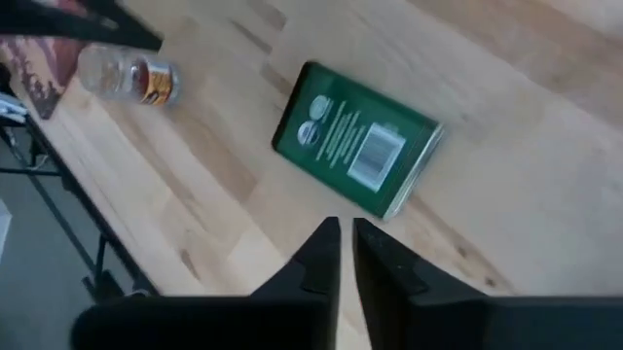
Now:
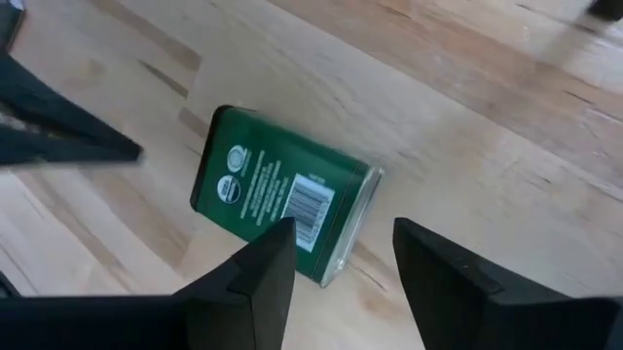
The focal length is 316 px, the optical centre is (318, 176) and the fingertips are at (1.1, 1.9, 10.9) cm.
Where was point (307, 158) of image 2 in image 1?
[383, 111]
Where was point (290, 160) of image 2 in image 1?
[368, 111]
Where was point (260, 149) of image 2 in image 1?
[342, 99]
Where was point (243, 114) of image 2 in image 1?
[328, 69]
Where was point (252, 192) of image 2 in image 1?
[330, 137]
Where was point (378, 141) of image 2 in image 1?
[444, 104]
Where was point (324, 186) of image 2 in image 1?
[397, 134]
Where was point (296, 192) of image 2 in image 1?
[370, 140]
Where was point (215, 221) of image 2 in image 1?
[292, 160]
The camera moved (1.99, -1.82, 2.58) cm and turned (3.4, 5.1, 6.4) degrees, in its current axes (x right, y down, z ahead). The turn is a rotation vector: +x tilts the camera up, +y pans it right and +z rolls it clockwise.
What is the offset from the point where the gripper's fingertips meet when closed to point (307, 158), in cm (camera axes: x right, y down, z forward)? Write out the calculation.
In image 1: (383, 111)
Lens distortion: small
With the camera's turn undone = (383, 111) rotated by (-3.4, -5.1, -6.4) degrees = (347, 126)
Parallax in x = 347 - 307 = 40 px
Pixels from centre = 347 - 318 = 29 px
Depth = (focal length · move right - pixels from centre · move ahead) / parallax = (316 · 1.99 - 29 · 2.58) / 40 = (628.84 - 74.82) / 40 = 554.02 / 40 = 13.9 cm
Right of the camera = (x - centre x) · depth / focal length = (307 - 318) · 13.9 / 316 = -0.5 cm
Down from the camera = (y - centre y) · depth / focal length = (158 - 176) · 13.9 / 316 = -0.8 cm
From the fingertips = (right, down, depth) - fingertips = (-0.5, -0.8, 13.9) - (1.1, 1.9, 10.9) = (-1.6, -2.7, 3.0) cm
Between the fingers? no
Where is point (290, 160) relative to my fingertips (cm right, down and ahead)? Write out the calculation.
In image 1: (368, 111)
Lens distortion: small
With the camera's turn undone = (368, 111) rotated by (-3.4, -5.1, -6.4) degrees = (333, 127)
Parallax in x = 333 - 290 = 43 px
Pixels from centre = 333 - 318 = 15 px
Depth = (focal length · move right - pixels from centre · move ahead) / parallax = (316 · 1.99 - 15 · 2.58) / 43 = (628.84 - 38.7) / 43 = 590.14 / 43 = 13.7 cm
Right of the camera = (x - centre x) · depth / focal length = (290 - 318) · 13.7 / 316 = -1.2 cm
Down from the camera = (y - centre y) · depth / focal length = (160 - 176) · 13.7 / 316 = -0.7 cm
From the fingertips = (right, down, depth) - fingertips = (-1.2, -0.7, 13.7) - (1.1, 1.9, 10.9) = (-2.3, -2.6, 2.8) cm
Between the fingers? no
